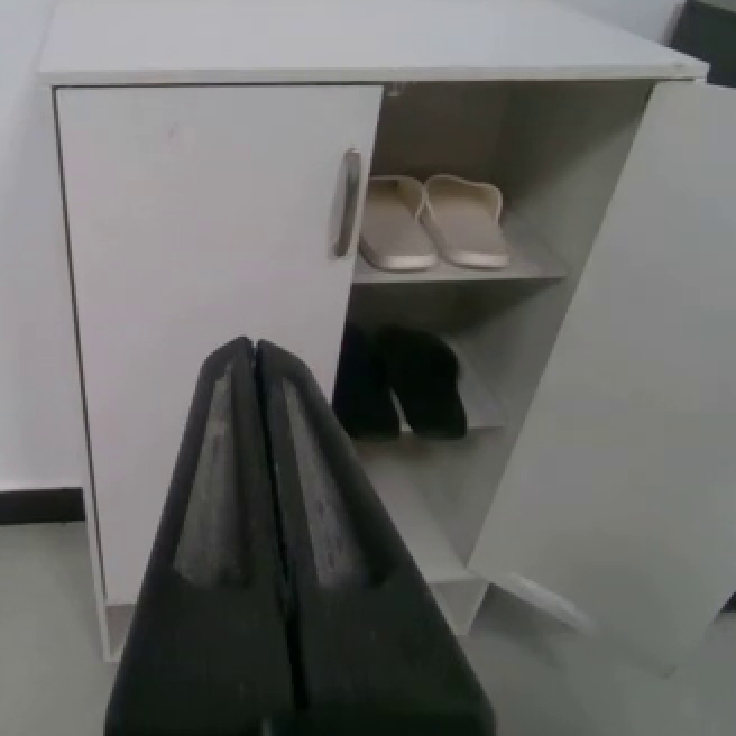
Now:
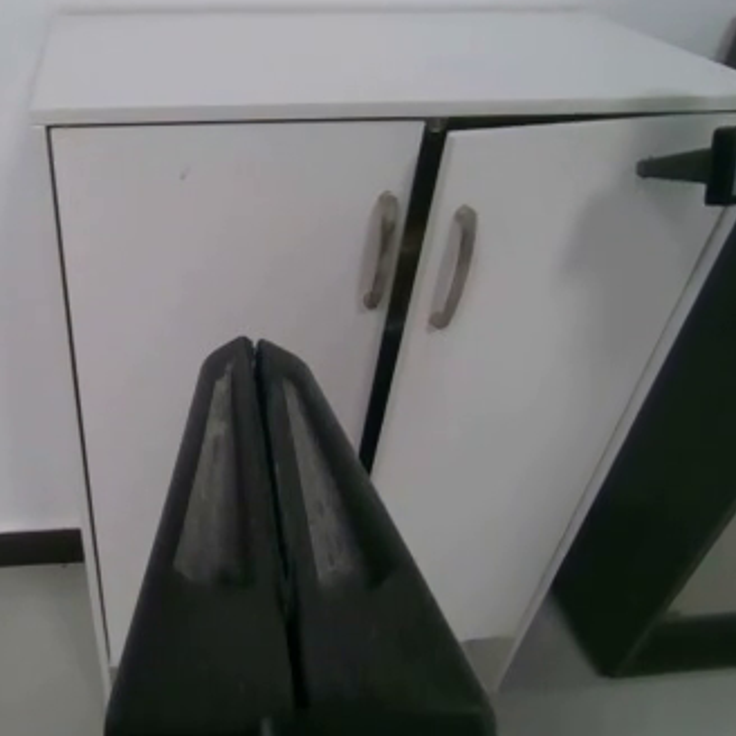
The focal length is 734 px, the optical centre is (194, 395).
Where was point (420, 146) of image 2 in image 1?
[380, 109]
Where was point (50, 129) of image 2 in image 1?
[56, 89]
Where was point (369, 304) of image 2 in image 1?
[337, 252]
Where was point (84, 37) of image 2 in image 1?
[84, 16]
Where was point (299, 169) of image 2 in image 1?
[275, 128]
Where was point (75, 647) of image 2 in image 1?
[74, 597]
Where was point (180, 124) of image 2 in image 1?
[170, 87]
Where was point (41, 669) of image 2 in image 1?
[42, 617]
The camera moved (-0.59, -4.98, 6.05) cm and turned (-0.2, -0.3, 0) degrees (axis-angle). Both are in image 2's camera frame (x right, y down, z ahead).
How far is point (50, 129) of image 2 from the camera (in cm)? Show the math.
Match in image 1: (56, 89)
Lens distortion: small
With the camera's turn undone = (56, 89) rotated by (0.2, 0.3, 0) degrees = (60, 86)
Disparity in y = 86 − 129 = -43 px
Pixels from centre = 86 − 395 = -309 px
Depth = (focal length × move down − pixels from centre × move ahead) / disparity = (734 × (-4.98) − (-309) × 6.05) / (-43) = (-3655.32 − (-1869.45)) / (-43) = -1785.87 / (-43) = 41.5 cm
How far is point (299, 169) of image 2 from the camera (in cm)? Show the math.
Match in image 1: (275, 128)
Lens distortion: small
With the camera's turn undone = (275, 128) rotated by (0.2, 0.3, 0) degrees = (279, 125)
Disparity in y = 125 − 169 = -44 px
Pixels from centre = 125 − 395 = -270 px
Depth = (focal length × move down − pixels from centre × move ahead) / disparity = (734 × (-4.98) − (-270) × 6.05) / (-44) = (-3655.32 − (-1633.5)) / (-44) = -2021.82 / (-44) = 46.0 cm
